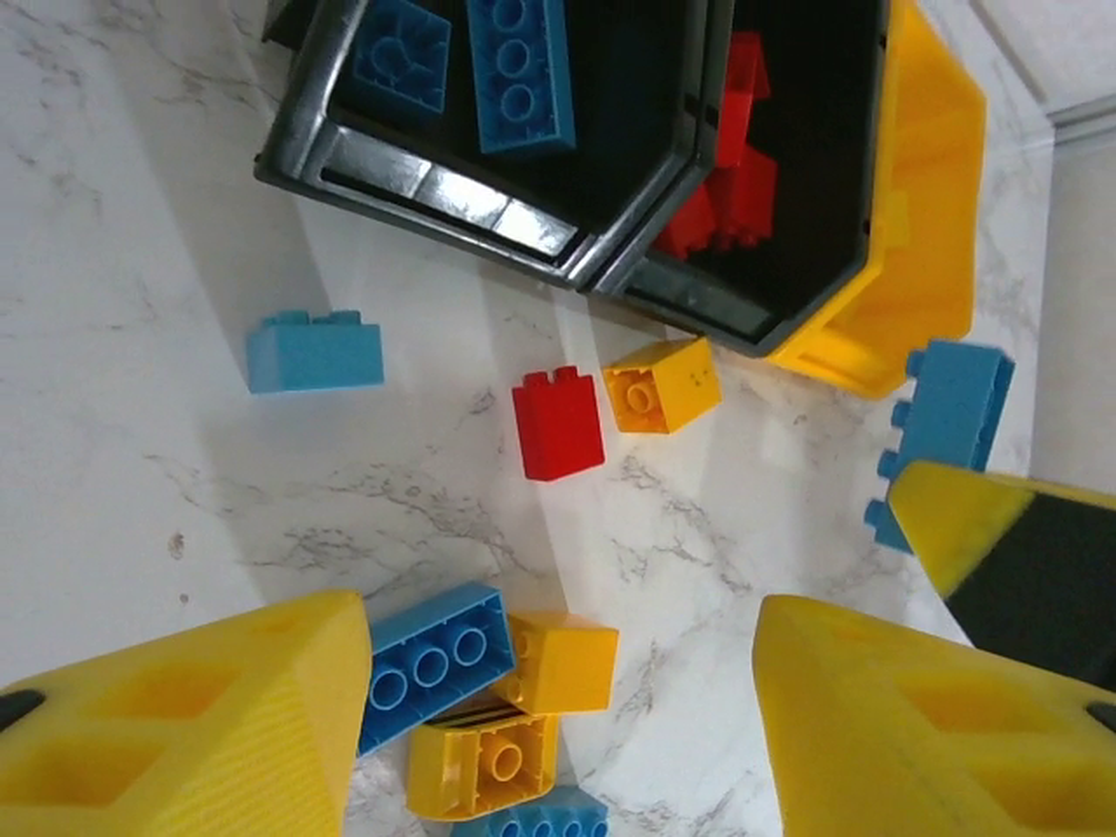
> A speaker who always confuses left and right asks for 'the right one' of the red brick located at <558, 424> and the blue brick located at <316, 349> in this picture. Which do they actually want, the red brick located at <558, 424> or the blue brick located at <316, 349>?
Options: the blue brick | the red brick
the blue brick
> In a horizontally mirrored copy of this shot, the red brick located at <558, 424> sits on which side of the blue brick located at <316, 349>, left or right?
Options: right | left
left
> With equal real widths, which would appear narrower in the image: the blue brick located at <316, 349> or the yellow brick located at <663, 386>?
Options: the blue brick | the yellow brick
the yellow brick
